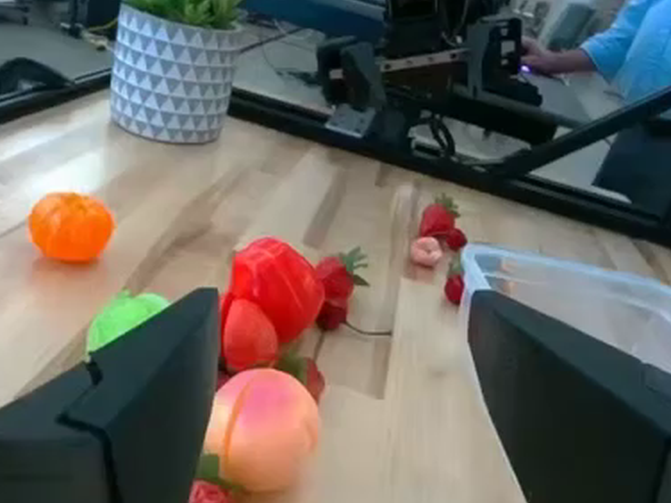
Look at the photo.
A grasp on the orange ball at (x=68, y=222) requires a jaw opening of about 5.2 centimeters.
